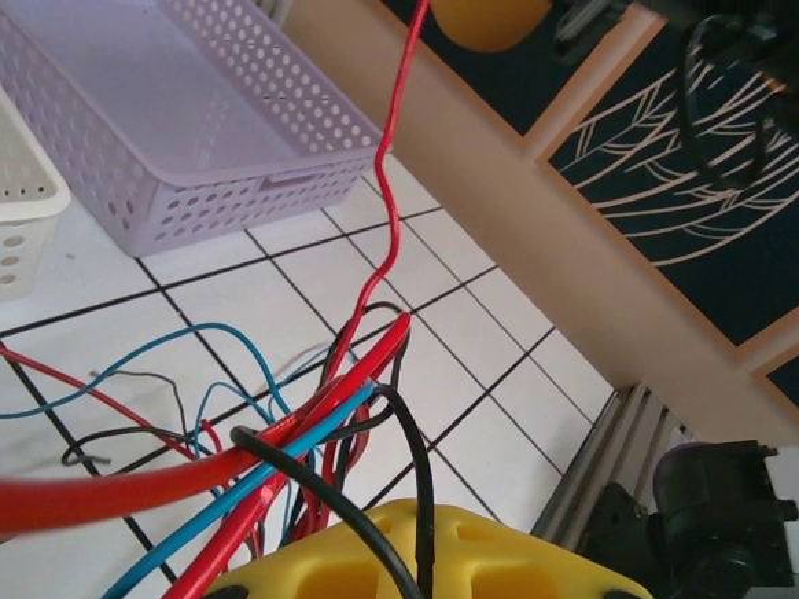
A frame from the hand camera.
How far forward until the jaws are level with the white basket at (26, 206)? Report lengths in millimeters. Tell me briefly. Answer: It's 176 mm.
L/R offset to the white basket from the tips? Report lengths in millimeters. Tell me briefly. Answer: Estimate: 179 mm left.
